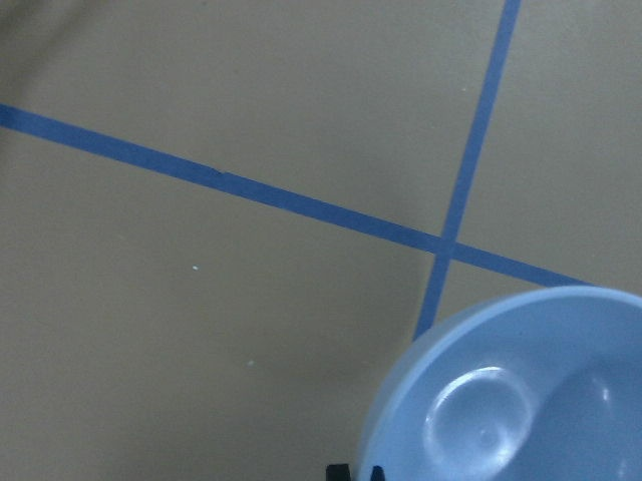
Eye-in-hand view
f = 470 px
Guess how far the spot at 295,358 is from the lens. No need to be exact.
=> 25 cm
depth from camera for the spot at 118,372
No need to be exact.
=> 23 cm
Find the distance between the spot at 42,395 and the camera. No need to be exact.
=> 22 cm
